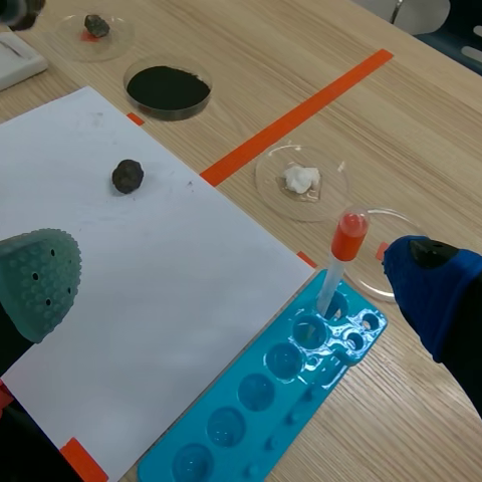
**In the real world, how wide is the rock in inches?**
1.0

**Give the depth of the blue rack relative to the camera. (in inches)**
9.8

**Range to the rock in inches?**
12.9

